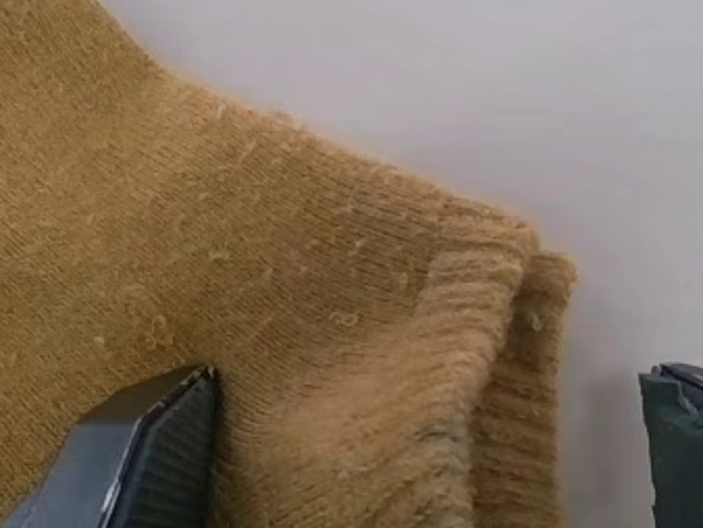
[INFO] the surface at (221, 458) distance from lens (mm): 91
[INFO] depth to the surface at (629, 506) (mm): 92
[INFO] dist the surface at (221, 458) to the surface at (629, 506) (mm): 47
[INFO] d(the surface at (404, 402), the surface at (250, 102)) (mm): 57
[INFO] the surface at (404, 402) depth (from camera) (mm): 85
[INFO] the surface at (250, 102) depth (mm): 122
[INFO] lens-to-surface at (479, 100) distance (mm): 132
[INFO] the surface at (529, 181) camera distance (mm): 121
